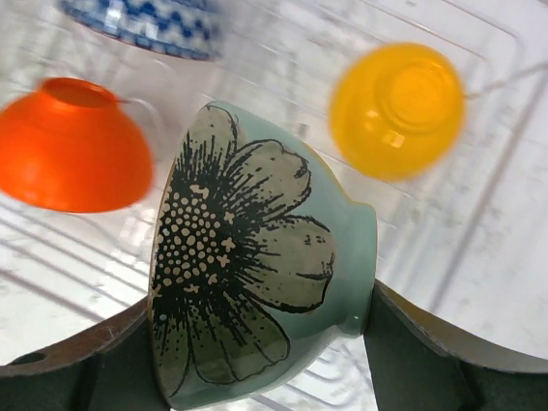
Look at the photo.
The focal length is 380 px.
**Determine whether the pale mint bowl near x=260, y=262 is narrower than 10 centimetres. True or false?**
True.

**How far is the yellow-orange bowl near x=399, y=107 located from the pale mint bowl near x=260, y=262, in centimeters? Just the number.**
20.6

